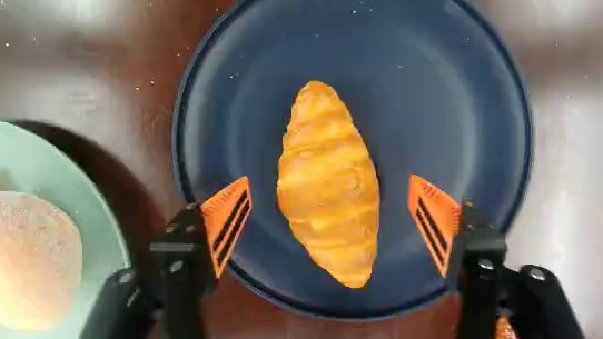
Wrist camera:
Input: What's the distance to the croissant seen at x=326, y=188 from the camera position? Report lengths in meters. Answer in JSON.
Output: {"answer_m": 0.162}
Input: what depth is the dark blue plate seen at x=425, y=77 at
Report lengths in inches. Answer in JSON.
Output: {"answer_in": 7.9}
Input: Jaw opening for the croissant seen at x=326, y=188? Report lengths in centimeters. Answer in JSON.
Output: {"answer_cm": 6.6}
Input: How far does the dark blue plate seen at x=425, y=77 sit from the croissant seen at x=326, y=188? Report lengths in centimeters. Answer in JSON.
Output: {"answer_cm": 11.4}
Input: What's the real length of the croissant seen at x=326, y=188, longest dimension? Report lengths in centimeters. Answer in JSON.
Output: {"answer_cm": 12.4}
